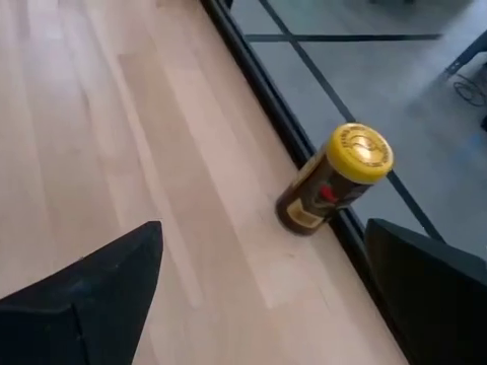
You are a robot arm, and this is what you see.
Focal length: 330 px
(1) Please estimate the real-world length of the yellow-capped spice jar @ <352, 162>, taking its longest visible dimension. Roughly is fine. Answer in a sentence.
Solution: Tip to tip, the yellow-capped spice jar @ <352, 162> measures about 12 centimeters.
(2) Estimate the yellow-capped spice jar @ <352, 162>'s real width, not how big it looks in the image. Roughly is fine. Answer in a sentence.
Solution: The physical width of the yellow-capped spice jar @ <352, 162> comes out to 5 centimeters.
